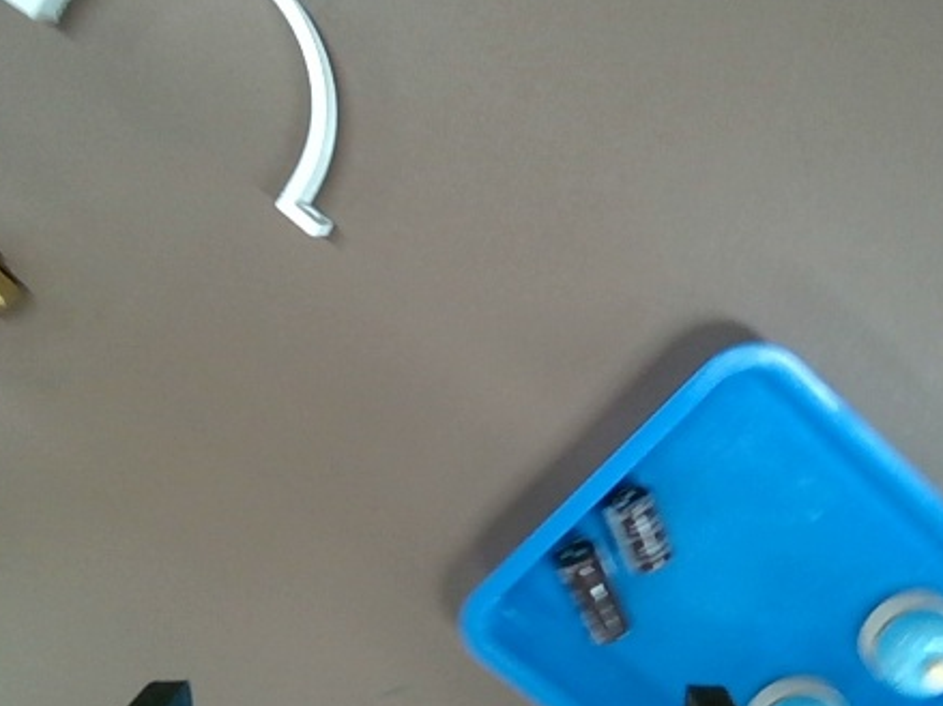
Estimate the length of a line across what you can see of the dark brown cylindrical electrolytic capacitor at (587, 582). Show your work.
Physical size ≈ 6.6 cm
Edges: (568, 543), (615, 637)
Apparent size = √((615 - 568)² + (637 - 543)²) = 105 px
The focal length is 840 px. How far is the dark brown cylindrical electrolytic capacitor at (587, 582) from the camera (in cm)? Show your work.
Depth = focal length × physical size / apparent size = 840 × 6.6 / 105 = 52.8 cm
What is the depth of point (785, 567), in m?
0.530
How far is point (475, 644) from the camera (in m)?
0.518
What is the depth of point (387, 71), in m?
0.437
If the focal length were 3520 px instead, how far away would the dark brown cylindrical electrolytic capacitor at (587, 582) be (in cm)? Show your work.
Depth = focal length × physical size / apparent size = 3520 × 6.6 / 105 = 221.3 cm
